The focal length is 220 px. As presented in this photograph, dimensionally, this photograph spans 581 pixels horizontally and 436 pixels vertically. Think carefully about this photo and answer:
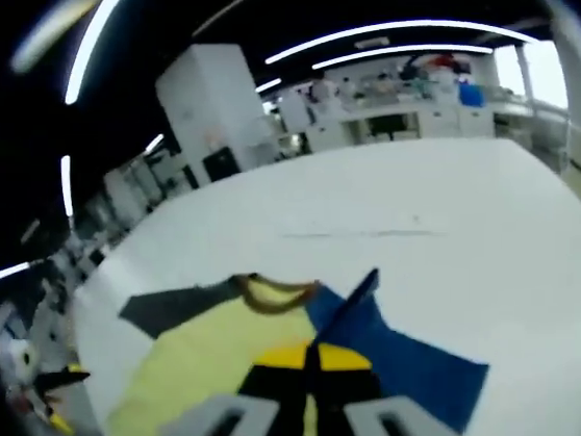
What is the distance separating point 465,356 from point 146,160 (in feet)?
20.56

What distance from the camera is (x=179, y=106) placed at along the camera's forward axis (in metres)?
2.55

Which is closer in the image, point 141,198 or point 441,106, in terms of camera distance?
point 441,106

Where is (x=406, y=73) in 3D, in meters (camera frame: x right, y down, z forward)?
(2.924, -3.976, 4.270)

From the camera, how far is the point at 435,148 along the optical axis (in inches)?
23.71

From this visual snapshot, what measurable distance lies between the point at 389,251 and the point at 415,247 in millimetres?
42

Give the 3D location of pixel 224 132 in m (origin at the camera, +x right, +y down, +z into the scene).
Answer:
(-0.844, -1.093, 2.544)

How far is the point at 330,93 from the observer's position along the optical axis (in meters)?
3.77

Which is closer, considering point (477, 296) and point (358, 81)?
point (477, 296)

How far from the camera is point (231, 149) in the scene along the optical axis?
2638 millimetres

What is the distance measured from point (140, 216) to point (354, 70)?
680.4cm

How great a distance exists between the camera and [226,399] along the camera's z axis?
5.0 cm

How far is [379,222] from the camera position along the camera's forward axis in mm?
379

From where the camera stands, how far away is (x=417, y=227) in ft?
1.07

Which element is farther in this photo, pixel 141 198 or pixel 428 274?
pixel 141 198

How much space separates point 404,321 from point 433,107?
2.23 meters

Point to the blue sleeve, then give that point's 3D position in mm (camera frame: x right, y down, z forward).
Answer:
[413, 358], at (122, 138, 159)

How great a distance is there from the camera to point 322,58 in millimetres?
4896
